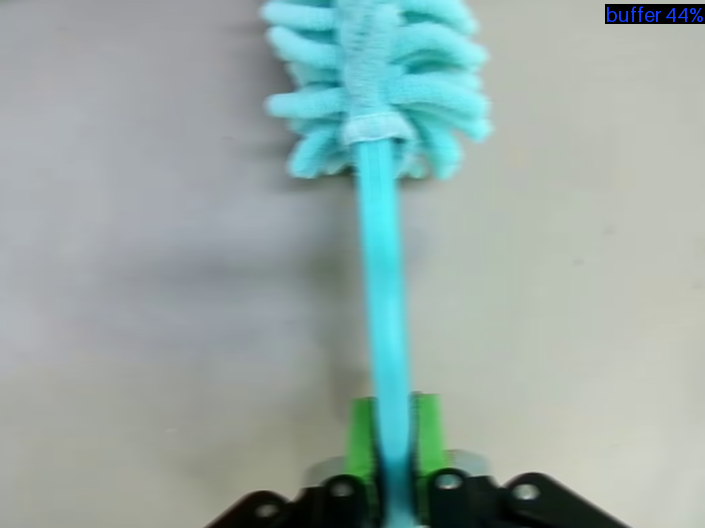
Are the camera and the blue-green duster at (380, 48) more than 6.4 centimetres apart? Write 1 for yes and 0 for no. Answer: 1
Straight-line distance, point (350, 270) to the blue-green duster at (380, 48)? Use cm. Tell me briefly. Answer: Straight-line distance, point (350, 270) to the blue-green duster at (380, 48): 9.8 centimetres.
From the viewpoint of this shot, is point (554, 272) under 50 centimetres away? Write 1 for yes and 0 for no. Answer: 1
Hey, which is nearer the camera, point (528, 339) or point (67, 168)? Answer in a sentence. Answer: Between point (67, 168) and point (528, 339), the nearer to the camera turns out to be point (67, 168).
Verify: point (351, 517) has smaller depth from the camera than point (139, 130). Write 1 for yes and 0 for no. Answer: 1
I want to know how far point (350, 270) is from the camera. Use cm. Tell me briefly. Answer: Along the camera's viewing axis, point (350, 270) is 19.4 centimetres out.
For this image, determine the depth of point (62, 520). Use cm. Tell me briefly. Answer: The camera depth at point (62, 520) is 16.6 centimetres.
